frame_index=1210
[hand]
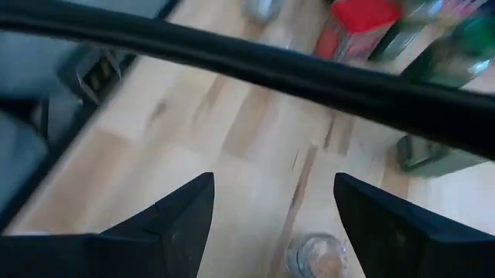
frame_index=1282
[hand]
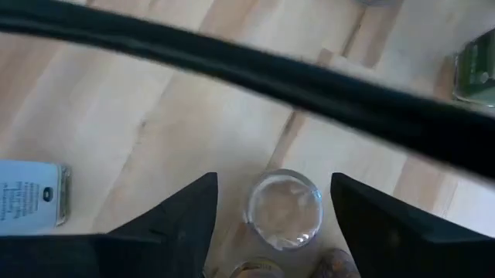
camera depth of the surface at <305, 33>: 0.189 m
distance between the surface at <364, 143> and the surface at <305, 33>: 0.093 m
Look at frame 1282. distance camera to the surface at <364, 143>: 0.178 m
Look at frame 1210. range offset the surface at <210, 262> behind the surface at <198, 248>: 0.144 m
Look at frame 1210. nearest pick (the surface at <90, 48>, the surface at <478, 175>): the surface at <90, 48>
